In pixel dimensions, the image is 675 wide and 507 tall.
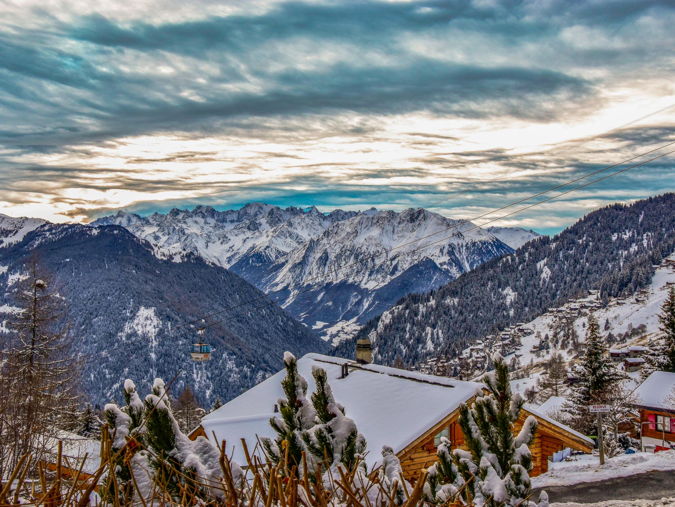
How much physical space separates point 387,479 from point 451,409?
9.53 meters

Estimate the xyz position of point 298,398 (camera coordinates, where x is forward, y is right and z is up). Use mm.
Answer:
(3498, -264, -968)

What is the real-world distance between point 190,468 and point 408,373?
13.3 metres

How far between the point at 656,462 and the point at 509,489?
17105mm

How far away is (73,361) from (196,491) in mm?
22876

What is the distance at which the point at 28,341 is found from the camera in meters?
18.4

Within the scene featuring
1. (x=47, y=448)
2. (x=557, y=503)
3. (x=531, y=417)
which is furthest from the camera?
(x=47, y=448)

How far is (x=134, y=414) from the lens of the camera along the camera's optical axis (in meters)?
2.63

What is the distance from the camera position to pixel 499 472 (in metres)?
4.00

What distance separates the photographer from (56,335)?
726 inches

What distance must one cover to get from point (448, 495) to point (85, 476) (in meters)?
2.14

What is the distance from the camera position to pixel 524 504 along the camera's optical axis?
3396mm

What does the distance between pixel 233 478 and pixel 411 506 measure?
92 cm

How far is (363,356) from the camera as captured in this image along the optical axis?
1961 cm

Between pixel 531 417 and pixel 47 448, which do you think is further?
pixel 47 448

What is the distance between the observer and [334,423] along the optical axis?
11.0ft

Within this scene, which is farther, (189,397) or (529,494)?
(189,397)

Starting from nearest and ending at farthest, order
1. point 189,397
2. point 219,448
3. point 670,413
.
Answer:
1. point 219,448
2. point 670,413
3. point 189,397

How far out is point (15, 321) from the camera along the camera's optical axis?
64.9 ft

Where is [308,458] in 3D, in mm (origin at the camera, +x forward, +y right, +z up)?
(3172, -179, -1243)

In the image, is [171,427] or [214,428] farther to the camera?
[214,428]

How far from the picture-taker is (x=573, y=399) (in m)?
30.9

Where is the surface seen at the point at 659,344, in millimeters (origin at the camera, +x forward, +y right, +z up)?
(37969, 23363, -6622)
